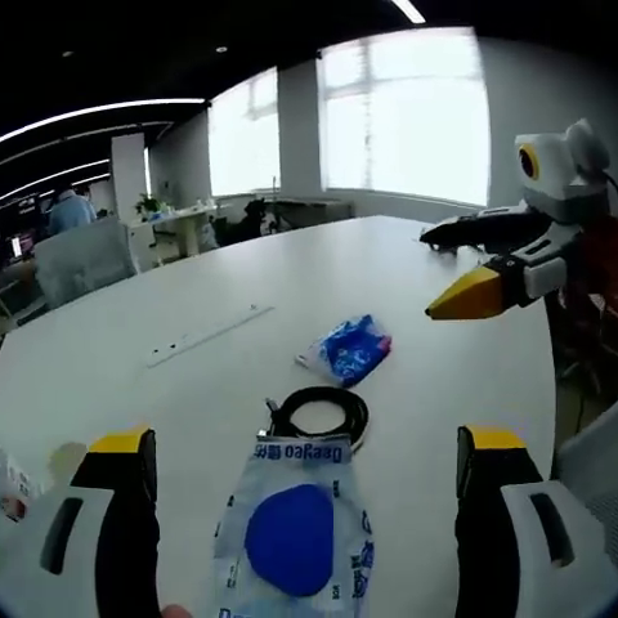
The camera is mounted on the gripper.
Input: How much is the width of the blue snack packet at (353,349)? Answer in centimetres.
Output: 8.3 cm
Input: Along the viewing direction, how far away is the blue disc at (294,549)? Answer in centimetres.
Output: 16.5 cm
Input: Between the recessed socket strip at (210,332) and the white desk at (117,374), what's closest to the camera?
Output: the white desk
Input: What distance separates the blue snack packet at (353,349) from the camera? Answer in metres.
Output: 0.410 m
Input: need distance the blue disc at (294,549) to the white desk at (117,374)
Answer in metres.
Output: 0.389 m
